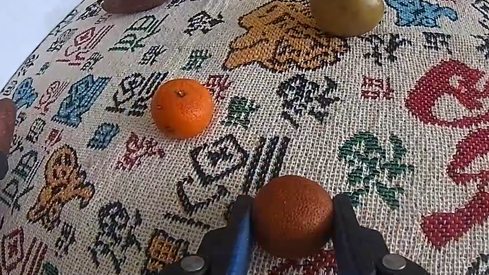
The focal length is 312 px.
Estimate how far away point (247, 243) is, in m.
0.094
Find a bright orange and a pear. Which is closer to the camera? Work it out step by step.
Bright orange: pixel (182, 108), depth ≈ 14.6 cm
Pear: pixel (347, 0), depth ≈ 17.5 cm
Compare the depths: 14.6 < 17.5
Closer to the camera: bright orange
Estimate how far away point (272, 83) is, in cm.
18.1
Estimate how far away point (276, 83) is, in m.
0.181
